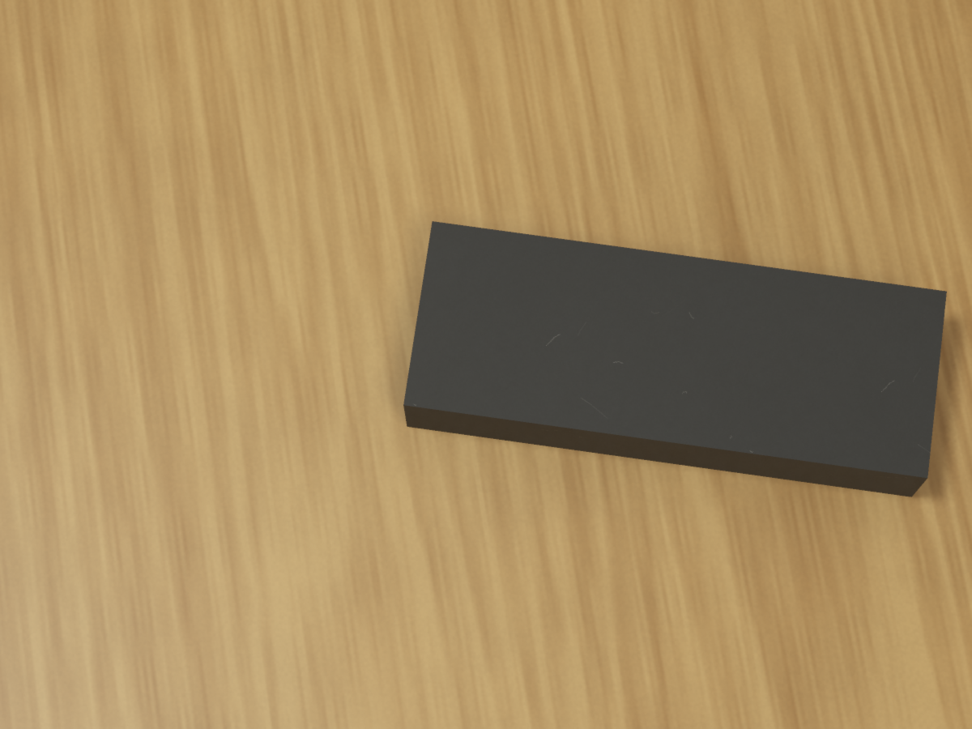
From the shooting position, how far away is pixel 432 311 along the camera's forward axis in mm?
443

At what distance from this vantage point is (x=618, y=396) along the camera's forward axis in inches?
17.28

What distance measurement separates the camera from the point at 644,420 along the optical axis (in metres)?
0.438

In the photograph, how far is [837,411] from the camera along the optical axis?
438 millimetres

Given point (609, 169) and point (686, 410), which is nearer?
point (686, 410)

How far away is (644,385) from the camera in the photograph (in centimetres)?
43.9

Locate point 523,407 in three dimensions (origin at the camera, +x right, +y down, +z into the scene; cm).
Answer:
(0.7, 0.8, 43.8)

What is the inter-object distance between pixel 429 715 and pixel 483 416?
54 millimetres

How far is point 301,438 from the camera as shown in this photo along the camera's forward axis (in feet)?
1.493

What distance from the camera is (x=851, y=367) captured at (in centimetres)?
44.0

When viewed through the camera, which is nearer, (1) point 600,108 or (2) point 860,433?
(2) point 860,433

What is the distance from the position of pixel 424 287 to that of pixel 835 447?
0.257 ft

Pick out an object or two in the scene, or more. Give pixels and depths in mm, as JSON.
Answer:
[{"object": "block", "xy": [676, 359], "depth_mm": 440}]

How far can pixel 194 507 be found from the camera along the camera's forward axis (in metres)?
0.452

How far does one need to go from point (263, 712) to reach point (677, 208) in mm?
121

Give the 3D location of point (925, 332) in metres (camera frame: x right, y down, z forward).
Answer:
(0.078, -0.006, 0.441)

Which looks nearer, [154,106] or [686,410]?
[686,410]

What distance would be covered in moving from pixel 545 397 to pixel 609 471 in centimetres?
2.3
